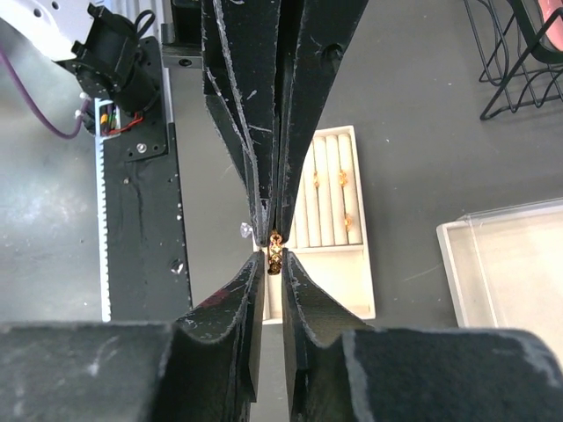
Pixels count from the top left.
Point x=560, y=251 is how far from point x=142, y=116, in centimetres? It comes to 53.9 cm.
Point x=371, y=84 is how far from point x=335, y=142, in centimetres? It comes to 9.9 cm.
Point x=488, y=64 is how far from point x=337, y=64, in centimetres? It comes to 41.6 cm.
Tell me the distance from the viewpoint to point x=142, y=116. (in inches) About 19.9 in from the camera.
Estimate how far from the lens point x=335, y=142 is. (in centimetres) 43.4 cm or so.
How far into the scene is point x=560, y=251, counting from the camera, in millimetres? About 335 mm.
